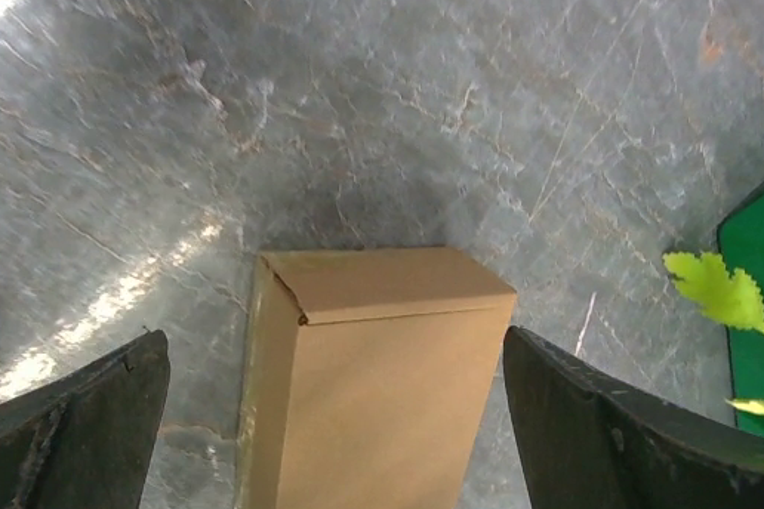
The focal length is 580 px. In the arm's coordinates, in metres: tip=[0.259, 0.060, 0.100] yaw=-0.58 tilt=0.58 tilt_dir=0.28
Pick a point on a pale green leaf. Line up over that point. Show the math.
Pale green leaf: at (729, 299)
Where the gripper would land: (240, 227)
Error right in the image ≈ 0.257 m
Error up in the image ≈ -0.067 m
Image right, in the arm's axes = (cos(yaw), sin(yaw)) = (cos(-0.58), sin(-0.58)) = (0.836, -0.548)
Image up, in the arm's axes = (-sin(yaw), cos(yaw)) = (0.548, 0.836)
Move = error right × image right + error up × image up = 0.257 × (0.836, -0.548) + (-0.067) × (0.548, 0.836) = (0.178, -0.197) m
New position = tip + move = (0.259, 0.060) + (0.178, -0.197) = (0.437, -0.137) m
Length of the move = √(0.178² + (-0.197)²) = 0.266 m
Lined up before moving (within 0.02 m)? 0.266 ≥ 0.02, so no
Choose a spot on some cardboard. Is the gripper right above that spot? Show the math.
Cardboard: at (373, 345)
Where the gripper would land: (240, 227)
Error right in the image ≈ 0.034 m
Error up in the image ≈ -0.033 m
Image right, in the arm's axes = (cos(yaw), sin(yaw)) = (cos(-0.58), sin(-0.58)) = (0.836, -0.548)
Image up, in the arm's axes = (-sin(yaw), cos(yaw)) = (0.548, 0.836)
Move = error right × image right + error up × image up = 0.034 × (0.836, -0.548) + (-0.033) × (0.548, 0.836) = (0.010, -0.046) m
New position = tip + move = (0.259, 0.060) + (0.010, -0.046) = (0.269, 0.014) m
Length of the move = √(0.010² + (-0.046)²) = 0.047 m
Lined up (within 0.02 m)? 0.047 ≥ 0.02, so no
